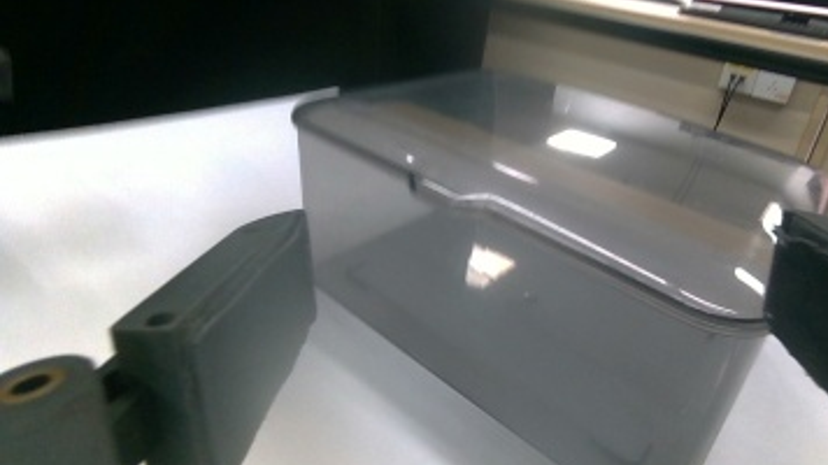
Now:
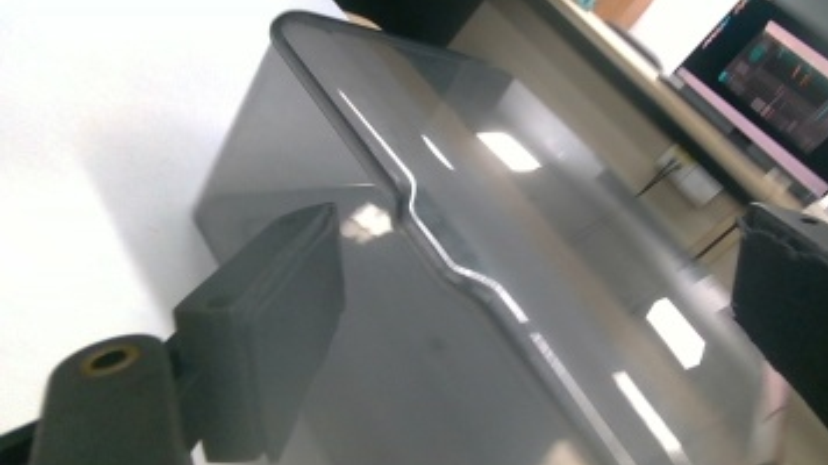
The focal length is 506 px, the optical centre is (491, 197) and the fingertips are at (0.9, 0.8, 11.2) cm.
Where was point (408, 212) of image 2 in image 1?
[420, 184]
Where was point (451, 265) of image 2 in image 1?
[458, 199]
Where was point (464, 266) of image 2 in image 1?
[468, 194]
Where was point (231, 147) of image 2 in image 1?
[314, 220]
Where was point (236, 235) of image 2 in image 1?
[345, 280]
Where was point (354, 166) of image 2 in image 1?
[388, 179]
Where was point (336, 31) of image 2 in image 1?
[342, 104]
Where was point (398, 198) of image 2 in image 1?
[409, 176]
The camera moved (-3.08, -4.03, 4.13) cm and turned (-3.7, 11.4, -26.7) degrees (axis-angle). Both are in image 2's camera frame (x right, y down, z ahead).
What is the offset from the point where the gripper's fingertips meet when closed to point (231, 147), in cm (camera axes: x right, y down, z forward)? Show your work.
Same point in image 1: (314, 220)
Lens distortion: small
With the camera's turn undone = (314, 220) rotated by (3.7, -11.4, 26.7) degrees = (211, 74)
Parallax in y = 74 - 147 = -73 px
Pixels from centre = 74 - 197 = -123 px
Depth = (focal length * move down - pixels from centre * move ahead) / parallax = (506 * (-4.03) - (-123) * 4.13) / (-73) = (-2039.18 - (-507.99)) / (-73) = -1531.19 / (-73) = 21.0 cm
Right of the camera = (x - centre x) * depth / focal length = (231 - 491) * 21.0 / 506 = -10.8 cm
Down from the camera = (y - centre y) * depth / focal length = (147 - 197) * 21.0 / 506 = -2.1 cm
Offset = (right, down, depth) - fingertips = (-10.8, -2.1, 21.0) - (0.9, 0.8, 11.2) = (-11.7, -2.9, 9.8) cm
If I closed now, would that point be between the fingertips? no
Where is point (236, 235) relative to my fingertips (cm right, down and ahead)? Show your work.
Same point in image 1: (345, 280)
Lens distortion: small
With the camera's turn undone = (345, 280) rotated by (3.7, -11.4, 26.7) degrees = (215, 149)
Parallax in y = 149 - 235 = -86 px
Pixels from centre = 149 - 197 = -48 px
Depth = (focal length * move down - pixels from centre * move ahead) / parallax = (506 * (-4.03) - (-48) * 4.13) / (-86) = (-2039.18 - (-198.24)) / (-86) = -1840.94 / (-86) = 21.4 cm
Right of the camera = (x - centre x) * depth / focal length = (236 - 491) * 21.4 / 506 = -10.8 cm
Down from the camera = (y - centre y) * depth / focal length = (235 - 197) * 21.4 / 506 = 1.6 cm
Offset = (right, down, depth) - fingertips = (-10.8, 1.6, 21.4) - (0.9, 0.8, 11.2) = (-11.7, 0.8, 10.2) cm
If I closed now, would that point be between the fingertips? no
